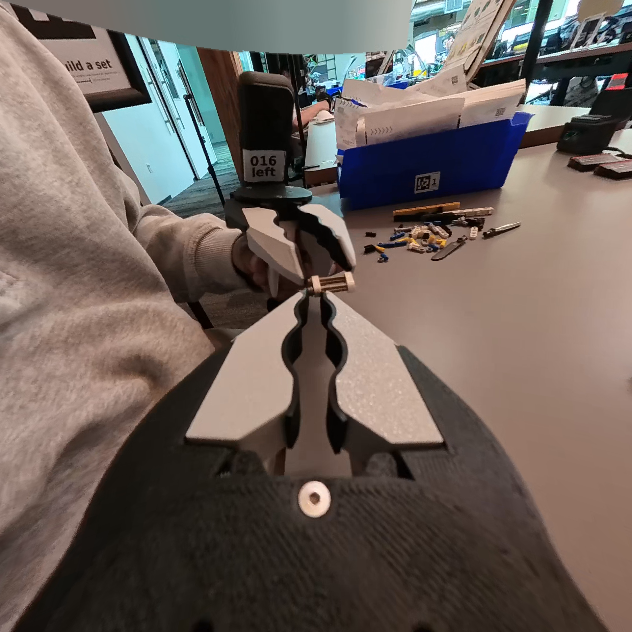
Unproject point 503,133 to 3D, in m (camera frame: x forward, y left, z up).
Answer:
(0.401, -0.284, 0.276)

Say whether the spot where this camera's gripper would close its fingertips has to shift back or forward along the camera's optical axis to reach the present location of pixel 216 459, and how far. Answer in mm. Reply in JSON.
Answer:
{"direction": "back", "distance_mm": 93}

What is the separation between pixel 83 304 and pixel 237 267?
13.9 cm

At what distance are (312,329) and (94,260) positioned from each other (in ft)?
0.607

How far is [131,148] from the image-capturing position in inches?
133.34

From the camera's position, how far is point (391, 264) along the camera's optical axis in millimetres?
339

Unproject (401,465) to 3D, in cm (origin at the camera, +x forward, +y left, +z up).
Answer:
(6.0, -1.9, -3.4)

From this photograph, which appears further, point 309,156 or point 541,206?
point 309,156

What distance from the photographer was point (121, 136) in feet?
10.644

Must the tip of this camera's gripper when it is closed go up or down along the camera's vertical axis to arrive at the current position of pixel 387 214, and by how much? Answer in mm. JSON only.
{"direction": "up", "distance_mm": 164}

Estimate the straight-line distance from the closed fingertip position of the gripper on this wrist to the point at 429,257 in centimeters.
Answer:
24.3

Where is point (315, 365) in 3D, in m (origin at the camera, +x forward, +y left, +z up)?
(0.236, 0.000, -0.044)

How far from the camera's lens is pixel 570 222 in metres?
0.343

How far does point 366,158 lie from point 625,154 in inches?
18.87

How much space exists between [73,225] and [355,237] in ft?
1.089

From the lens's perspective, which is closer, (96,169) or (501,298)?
(96,169)

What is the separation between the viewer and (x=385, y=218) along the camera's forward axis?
1.478ft

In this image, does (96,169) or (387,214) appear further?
(387,214)

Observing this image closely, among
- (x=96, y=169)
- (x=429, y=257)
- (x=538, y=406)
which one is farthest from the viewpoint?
(x=429, y=257)

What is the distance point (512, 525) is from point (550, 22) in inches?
260.82

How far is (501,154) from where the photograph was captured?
423mm

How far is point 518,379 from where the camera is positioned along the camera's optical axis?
193 millimetres

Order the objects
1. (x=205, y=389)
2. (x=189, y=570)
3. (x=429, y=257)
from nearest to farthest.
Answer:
(x=189, y=570) < (x=205, y=389) < (x=429, y=257)

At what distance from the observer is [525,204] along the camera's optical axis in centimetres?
40.1

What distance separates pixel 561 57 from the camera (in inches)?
74.29

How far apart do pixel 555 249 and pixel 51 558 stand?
0.473m

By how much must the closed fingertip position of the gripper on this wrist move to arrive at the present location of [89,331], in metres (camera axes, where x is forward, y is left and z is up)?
(0.014, 0.143, -0.024)
